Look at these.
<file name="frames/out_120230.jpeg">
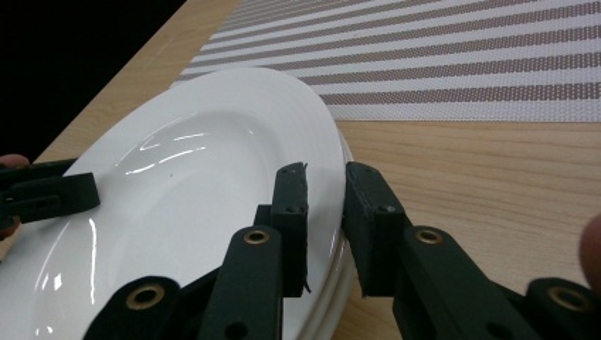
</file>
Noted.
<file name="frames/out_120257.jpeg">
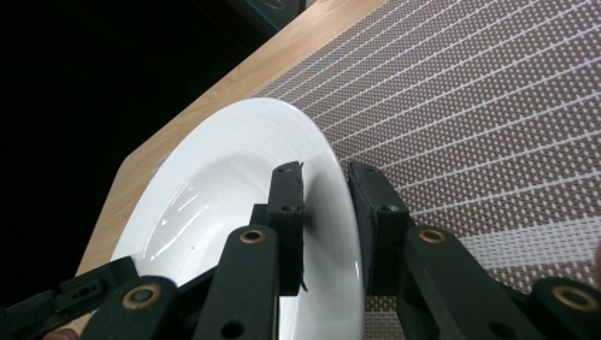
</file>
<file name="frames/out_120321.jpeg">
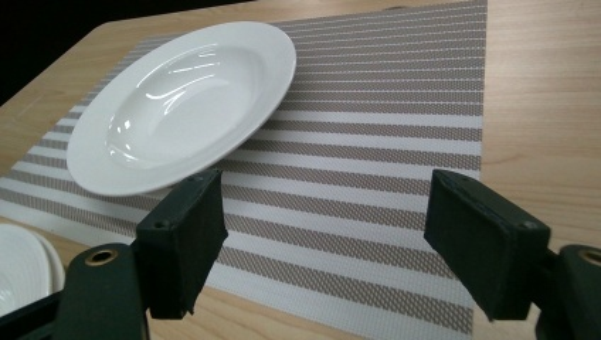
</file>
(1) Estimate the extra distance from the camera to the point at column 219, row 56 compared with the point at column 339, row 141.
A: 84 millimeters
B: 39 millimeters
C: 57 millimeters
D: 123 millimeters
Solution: A: 84 millimeters
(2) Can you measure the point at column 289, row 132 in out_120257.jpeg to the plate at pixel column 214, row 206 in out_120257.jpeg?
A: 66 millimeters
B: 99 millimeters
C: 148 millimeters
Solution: B: 99 millimeters
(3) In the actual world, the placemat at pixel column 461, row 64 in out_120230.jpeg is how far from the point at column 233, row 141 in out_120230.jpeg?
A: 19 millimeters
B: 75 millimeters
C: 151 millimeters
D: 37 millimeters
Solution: C: 151 millimeters
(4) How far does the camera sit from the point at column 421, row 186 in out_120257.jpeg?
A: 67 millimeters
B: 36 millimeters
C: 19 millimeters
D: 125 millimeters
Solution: D: 125 millimeters
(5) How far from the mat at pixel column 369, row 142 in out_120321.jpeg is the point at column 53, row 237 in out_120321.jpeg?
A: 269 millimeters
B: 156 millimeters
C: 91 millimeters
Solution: A: 269 millimeters
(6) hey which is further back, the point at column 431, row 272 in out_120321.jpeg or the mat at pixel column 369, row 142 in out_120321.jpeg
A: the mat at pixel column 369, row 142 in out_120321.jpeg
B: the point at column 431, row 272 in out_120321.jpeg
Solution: A: the mat at pixel column 369, row 142 in out_120321.jpeg
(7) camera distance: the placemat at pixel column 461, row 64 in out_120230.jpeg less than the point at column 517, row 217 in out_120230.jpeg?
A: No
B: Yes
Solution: A: No
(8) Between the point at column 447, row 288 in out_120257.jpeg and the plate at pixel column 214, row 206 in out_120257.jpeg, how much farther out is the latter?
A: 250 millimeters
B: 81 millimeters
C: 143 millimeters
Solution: C: 143 millimeters
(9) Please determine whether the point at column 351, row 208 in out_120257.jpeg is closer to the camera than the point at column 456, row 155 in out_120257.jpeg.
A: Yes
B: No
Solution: A: Yes
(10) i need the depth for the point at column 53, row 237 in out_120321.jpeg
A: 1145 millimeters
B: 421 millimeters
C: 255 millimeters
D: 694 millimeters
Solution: C: 255 millimeters
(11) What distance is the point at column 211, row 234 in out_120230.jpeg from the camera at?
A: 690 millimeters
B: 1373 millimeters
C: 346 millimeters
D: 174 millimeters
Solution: D: 174 millimeters
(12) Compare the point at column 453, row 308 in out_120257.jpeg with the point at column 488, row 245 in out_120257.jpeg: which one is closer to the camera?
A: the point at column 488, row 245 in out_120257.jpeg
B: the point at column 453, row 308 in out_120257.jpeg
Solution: B: the point at column 453, row 308 in out_120257.jpeg
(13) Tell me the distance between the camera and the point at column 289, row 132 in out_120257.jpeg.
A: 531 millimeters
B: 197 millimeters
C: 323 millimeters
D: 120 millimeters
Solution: D: 120 millimeters
